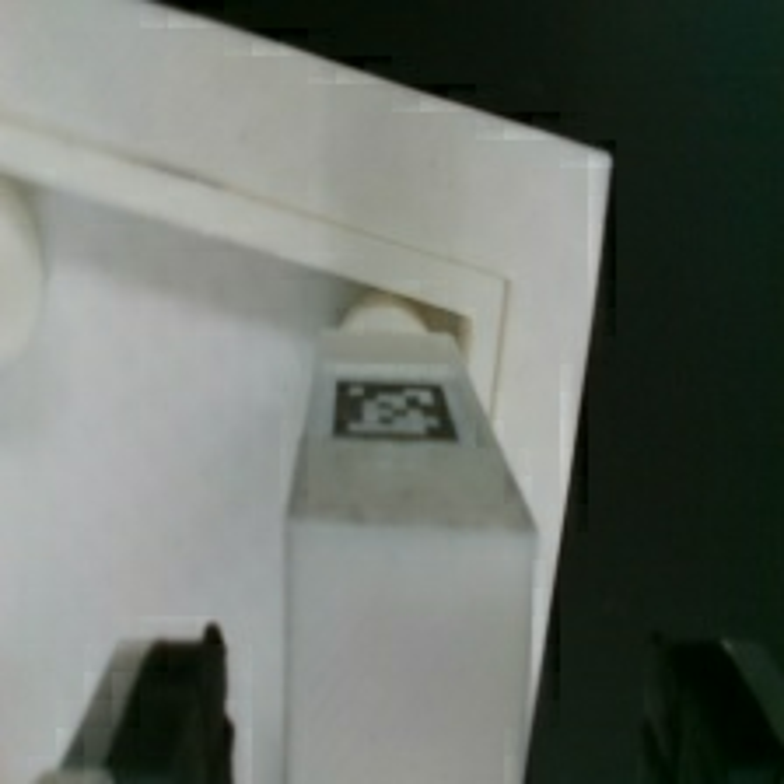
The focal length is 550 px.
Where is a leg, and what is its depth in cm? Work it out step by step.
Pixel: (404, 526)
Edges: (292, 538), (530, 538)
Apparent size = 530 − 292 = 238 px
Physical size ≈ 2.9 cm
Depth = focal length × physical size / apparent size = 550 × 2.9 / 238 = 6.7 cm
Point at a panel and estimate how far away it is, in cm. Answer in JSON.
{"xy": [141, 456], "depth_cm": 16.3}
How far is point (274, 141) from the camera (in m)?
0.127
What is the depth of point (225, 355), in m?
0.159
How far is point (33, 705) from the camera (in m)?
0.171
